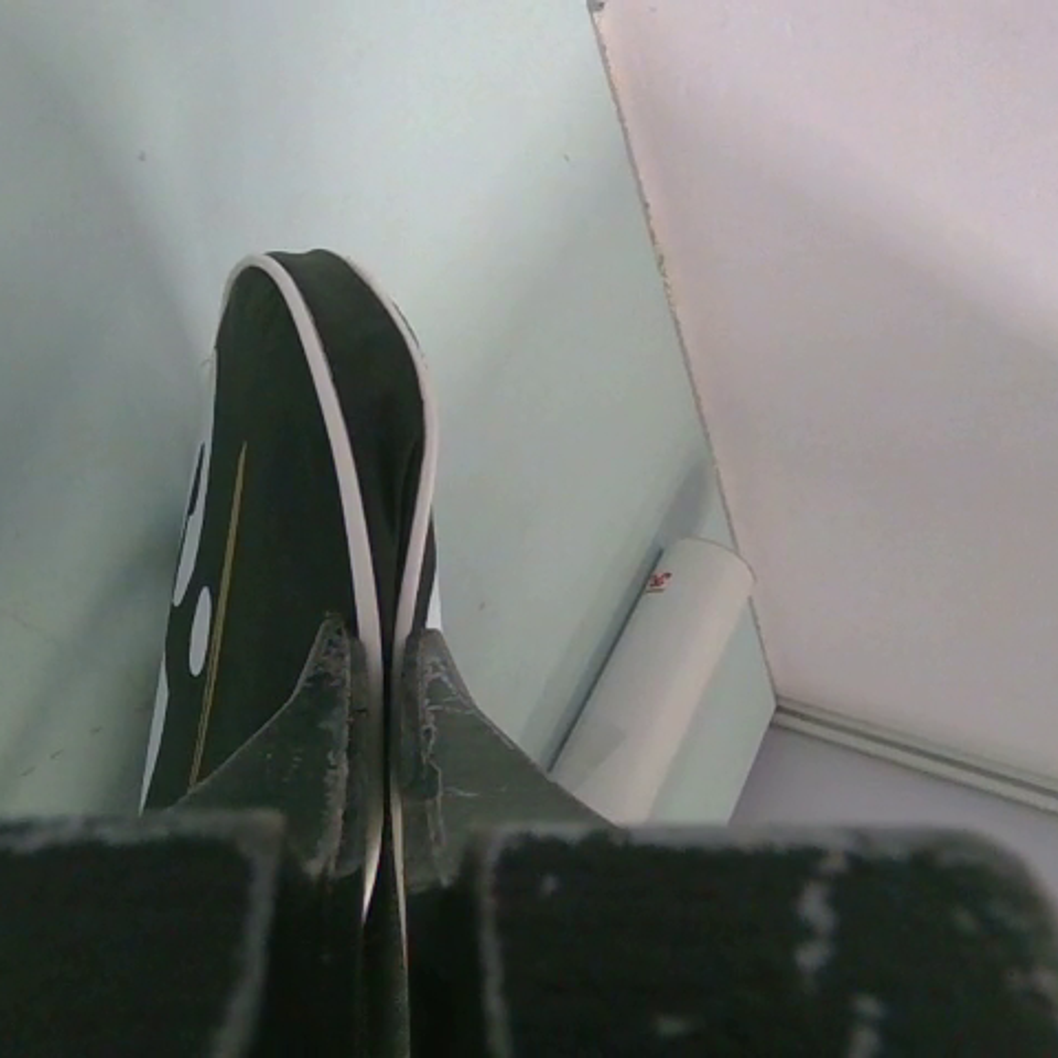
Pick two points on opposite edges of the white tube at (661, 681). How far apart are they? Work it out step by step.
Actual span: about 6.6 cm
Endpoints: (608, 657), (702, 700)
Apparent span = sqrt((702 - 608)^2 + (700 - 657)^2) = 103 px
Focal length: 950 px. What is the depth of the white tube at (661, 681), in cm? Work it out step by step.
Depth = focal length * actual span / apparent span = 950 * 6.6 / 103 = 60.9 cm
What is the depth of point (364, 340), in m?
0.158
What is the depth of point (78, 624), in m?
0.312
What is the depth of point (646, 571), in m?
0.664
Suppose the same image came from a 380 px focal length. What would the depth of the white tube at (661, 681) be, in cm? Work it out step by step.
Depth = focal length * actual span / apparent span = 380 * 6.6 / 103 = 24.3 cm
